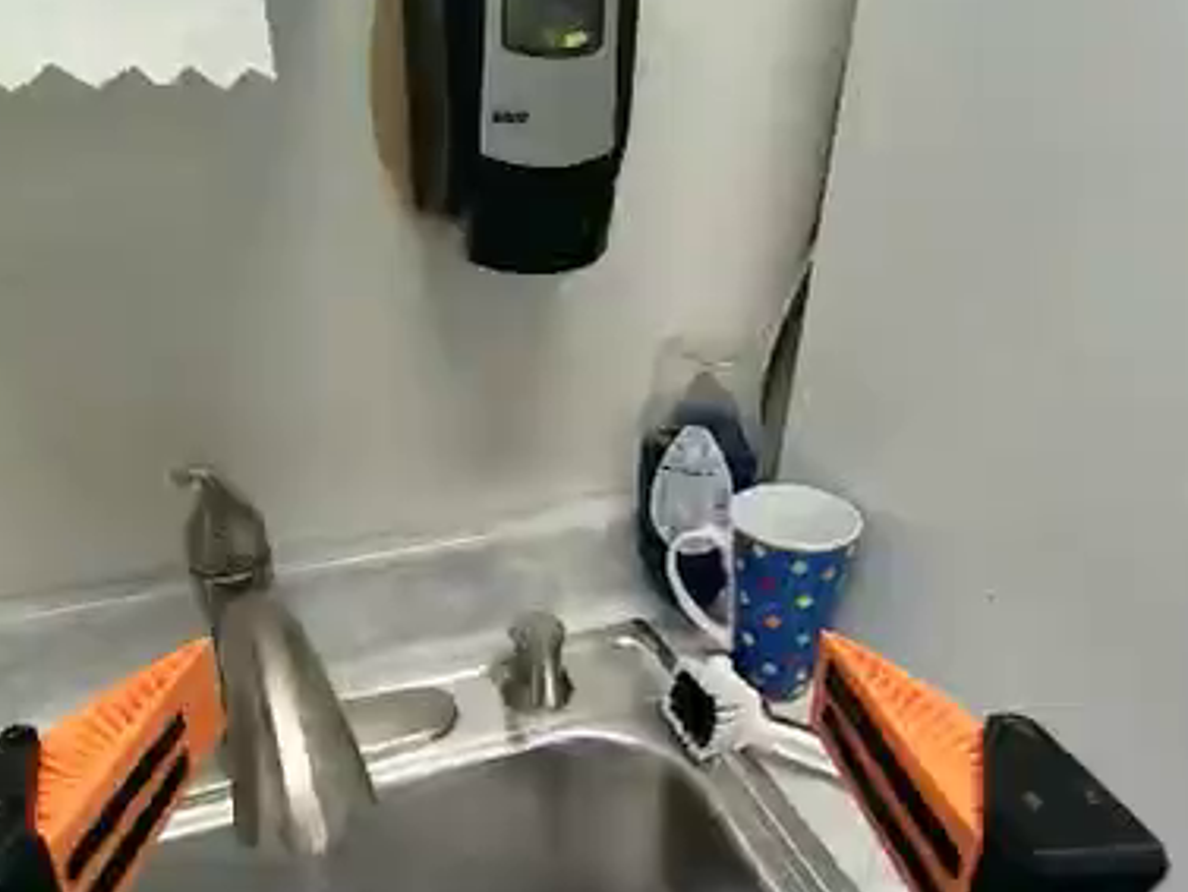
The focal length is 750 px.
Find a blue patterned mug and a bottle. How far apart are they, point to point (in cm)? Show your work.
Blue patterned mug: pixel (789, 543), depth ≈ 51.6 cm
Bottle: pixel (701, 442), depth ≈ 55.4 cm
Difference in the image plane ≈ 8.7 cm
Depth difference = 55.4 - 51.6 = 3.8 cm
Straight-line distance = √(difference in the image plane² + depth difference²) = √(8.7² + 3.8²) = 9.5 cm
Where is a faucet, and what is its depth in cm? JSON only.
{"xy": [294, 751], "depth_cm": 28.2}
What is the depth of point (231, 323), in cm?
49.6
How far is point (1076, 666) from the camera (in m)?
0.388
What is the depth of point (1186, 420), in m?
0.323
